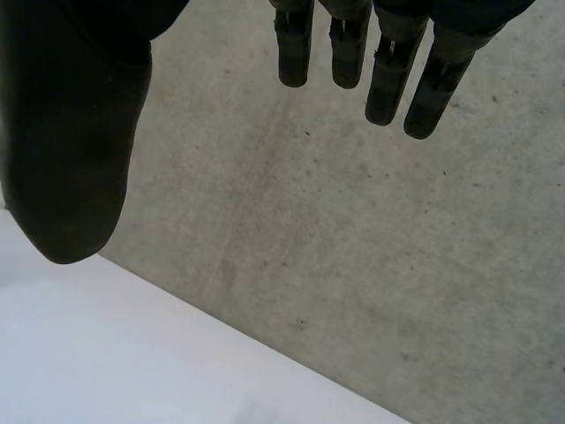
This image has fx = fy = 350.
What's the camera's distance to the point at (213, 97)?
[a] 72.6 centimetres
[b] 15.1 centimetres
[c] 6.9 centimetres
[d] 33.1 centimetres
a
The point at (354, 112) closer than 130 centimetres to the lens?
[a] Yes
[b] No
a
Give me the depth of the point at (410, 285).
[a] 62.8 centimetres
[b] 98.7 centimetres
a
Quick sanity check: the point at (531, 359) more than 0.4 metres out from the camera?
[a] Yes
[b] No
a
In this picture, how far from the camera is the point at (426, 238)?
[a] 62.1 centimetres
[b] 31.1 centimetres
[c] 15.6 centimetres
a
